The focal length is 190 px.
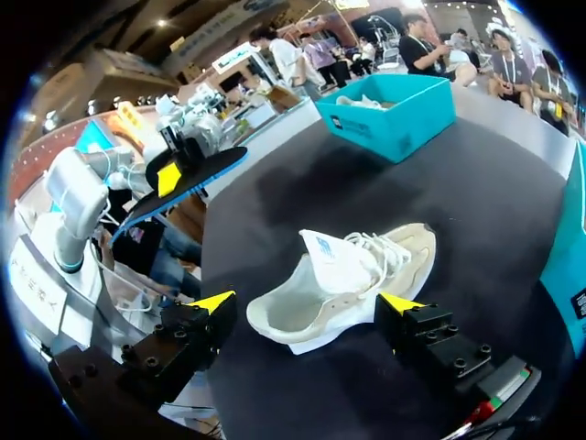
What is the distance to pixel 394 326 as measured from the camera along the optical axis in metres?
0.085

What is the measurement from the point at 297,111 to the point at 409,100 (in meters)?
1.063

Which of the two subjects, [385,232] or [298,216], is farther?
[298,216]

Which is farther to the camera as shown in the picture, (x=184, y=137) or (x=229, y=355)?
(x=229, y=355)

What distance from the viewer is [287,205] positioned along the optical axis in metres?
0.530

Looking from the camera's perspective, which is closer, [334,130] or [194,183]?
[194,183]

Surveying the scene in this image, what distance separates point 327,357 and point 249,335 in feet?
0.564

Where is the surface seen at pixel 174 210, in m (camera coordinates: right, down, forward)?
(-1.355, -0.155, 1.646)

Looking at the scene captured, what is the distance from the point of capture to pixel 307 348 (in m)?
0.260

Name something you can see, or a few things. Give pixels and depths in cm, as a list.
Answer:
- sneaker [343, 280]: 17.6 cm

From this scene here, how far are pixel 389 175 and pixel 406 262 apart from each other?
0.875ft

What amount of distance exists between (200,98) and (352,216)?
156.9 cm

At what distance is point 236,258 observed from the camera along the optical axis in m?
0.500

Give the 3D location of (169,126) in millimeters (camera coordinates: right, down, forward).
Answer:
(-192, -140, 193)

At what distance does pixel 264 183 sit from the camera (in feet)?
2.246

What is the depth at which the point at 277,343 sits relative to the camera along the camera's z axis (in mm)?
297

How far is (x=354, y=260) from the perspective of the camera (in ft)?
0.640

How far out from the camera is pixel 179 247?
1086mm
